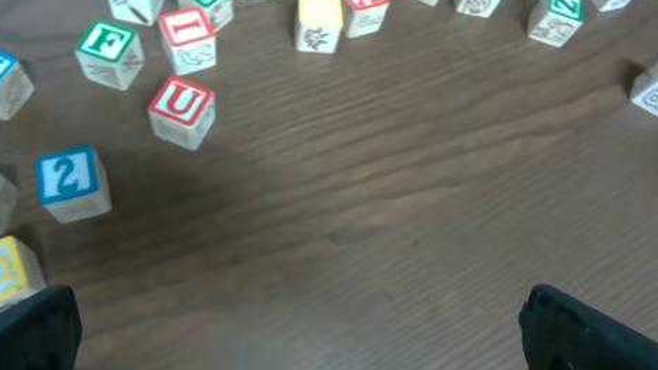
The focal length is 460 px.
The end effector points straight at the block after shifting 5 centimetres to the right and 2 centimetres up.
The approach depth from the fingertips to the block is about 28 centimetres.
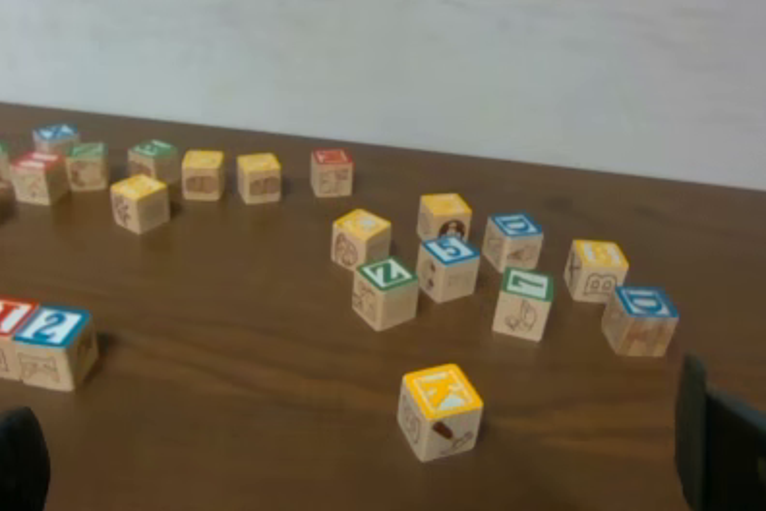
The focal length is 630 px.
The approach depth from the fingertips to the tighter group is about 32 centimetres.
